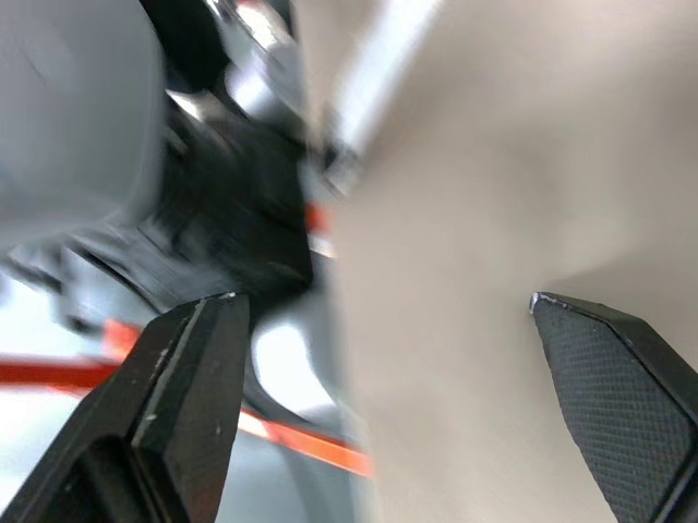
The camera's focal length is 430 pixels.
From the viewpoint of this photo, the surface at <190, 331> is 7.1 cm away.
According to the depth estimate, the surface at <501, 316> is 10.2 cm from the camera.
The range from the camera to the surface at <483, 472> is 9.6 cm.
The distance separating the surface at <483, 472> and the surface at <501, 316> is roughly 3.6 cm.
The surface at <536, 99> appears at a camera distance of 10.4 cm.
